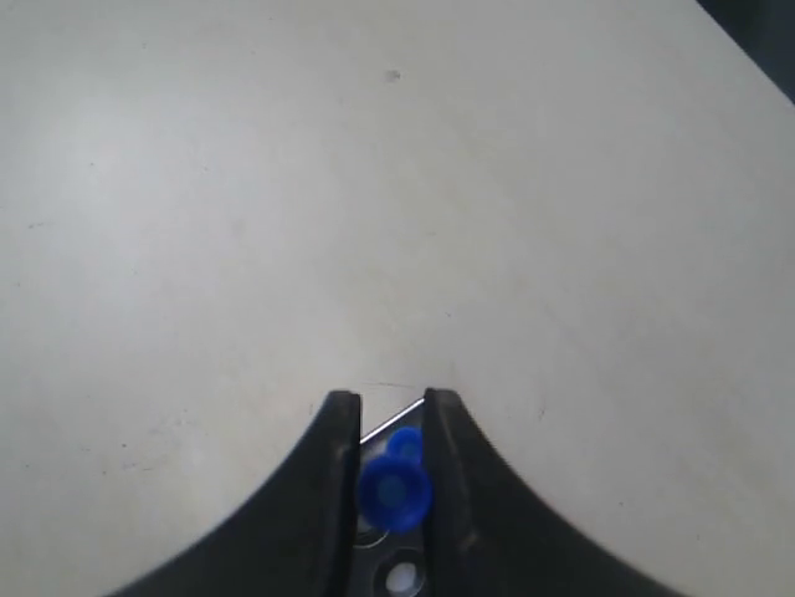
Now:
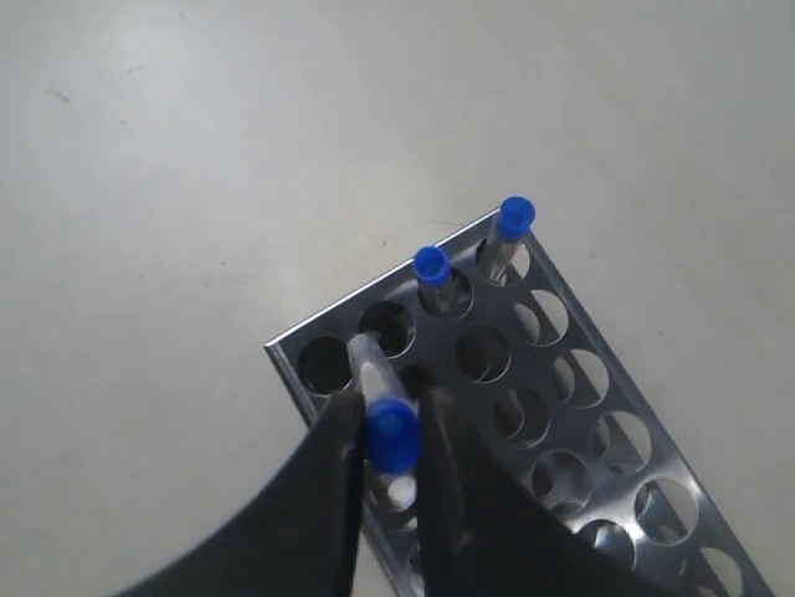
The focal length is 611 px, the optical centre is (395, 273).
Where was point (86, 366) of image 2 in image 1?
out of view
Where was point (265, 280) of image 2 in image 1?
[172, 462]
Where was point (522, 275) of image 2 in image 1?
hidden
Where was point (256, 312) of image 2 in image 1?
[161, 503]
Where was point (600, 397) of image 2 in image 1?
out of view
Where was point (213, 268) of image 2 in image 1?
[111, 451]
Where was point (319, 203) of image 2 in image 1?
[237, 365]
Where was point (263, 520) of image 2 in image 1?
on the gripper
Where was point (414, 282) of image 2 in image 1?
hidden
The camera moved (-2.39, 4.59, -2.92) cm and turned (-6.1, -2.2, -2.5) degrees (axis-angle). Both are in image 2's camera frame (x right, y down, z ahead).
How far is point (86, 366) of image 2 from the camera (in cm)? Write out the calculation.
Match in image 1: out of view, so can't triangulate
Depth by eye: about 30.0 cm
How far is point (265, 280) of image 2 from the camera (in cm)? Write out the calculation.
Match in image 1: (172, 462)
Lens distortion: small
Without the rotation = (172, 462) rotated by (6.1, 2.2, 2.5) degrees = (197, 382)
Disparity in y = 382 - 280 = 102 px
Pixels from centre = 382 - 273 = 109 px
Depth = (focal length * move down - pixels from centre * move ahead) / disparity = (611 * 4.59 - 109 * (-2.92)) / 102 = (2804.49 - (-318.28)) / 102 = 3122.77 / 102 = 30.6 cm
